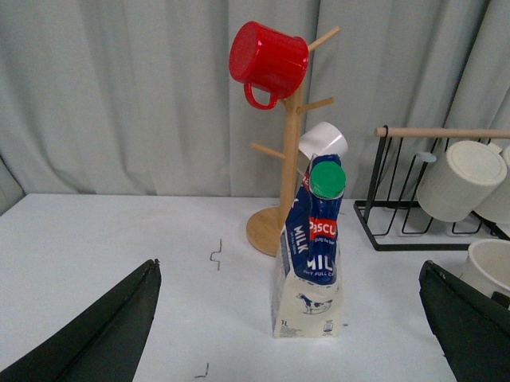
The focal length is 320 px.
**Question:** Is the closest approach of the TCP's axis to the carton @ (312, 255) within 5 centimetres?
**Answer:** no

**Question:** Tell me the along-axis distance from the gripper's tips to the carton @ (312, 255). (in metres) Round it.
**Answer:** Something like 0.14 metres.

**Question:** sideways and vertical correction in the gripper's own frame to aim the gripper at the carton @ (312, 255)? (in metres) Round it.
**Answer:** Move 0.04 metres right and 0.11 metres down.

